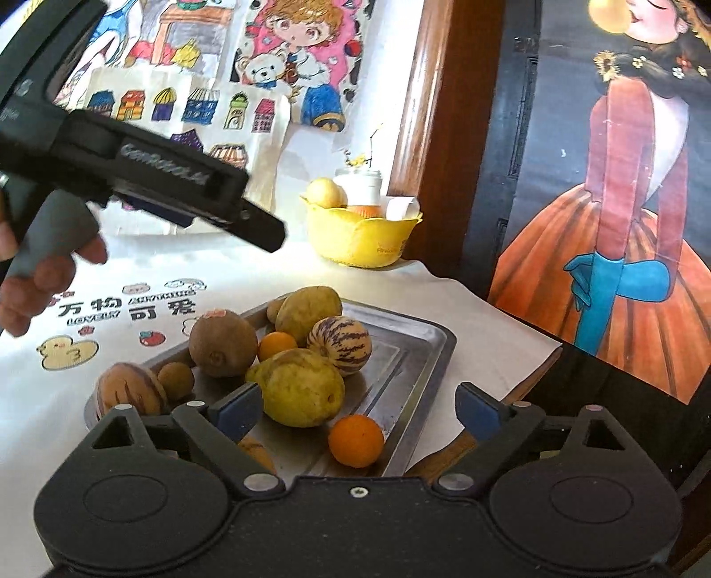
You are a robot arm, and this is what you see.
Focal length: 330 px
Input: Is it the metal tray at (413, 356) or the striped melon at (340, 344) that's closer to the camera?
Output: the striped melon
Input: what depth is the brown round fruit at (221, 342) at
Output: approximately 22.8 cm
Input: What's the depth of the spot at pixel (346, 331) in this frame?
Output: approximately 25.6 cm
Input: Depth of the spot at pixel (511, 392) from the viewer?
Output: approximately 30.3 cm
